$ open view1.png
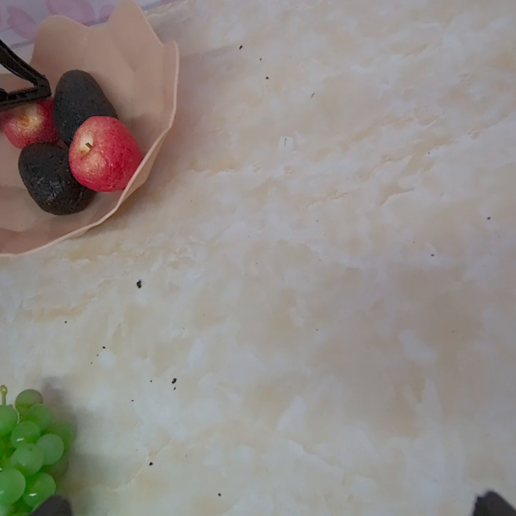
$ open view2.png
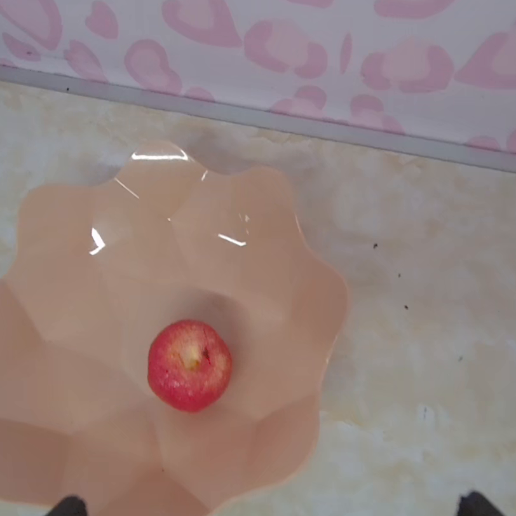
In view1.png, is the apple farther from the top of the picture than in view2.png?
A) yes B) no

B)

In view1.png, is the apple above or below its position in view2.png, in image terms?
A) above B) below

A)

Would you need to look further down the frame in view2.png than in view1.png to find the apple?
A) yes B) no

A)

